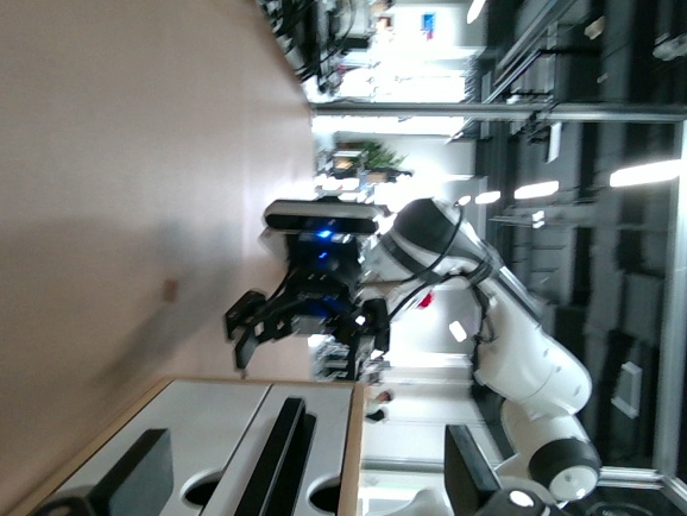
Query: Estimate the camera's range to the handle @ (271, 470).
Result: I'd estimate 277 mm.
Query: Check whether the distance from the camera to the surface at (95, 157) exceeds 700 mm.
Result: No
Query: Report the depth value at the surface at (451, 495).
Result: 140 mm, roughly.
Query: Camera distance of the surface at (543, 459)?
Result: I'd estimate 698 mm.
Query: Estimate how far from the lens the surface at (317, 80) is.
Result: Roughly 1359 mm from the viewpoint.
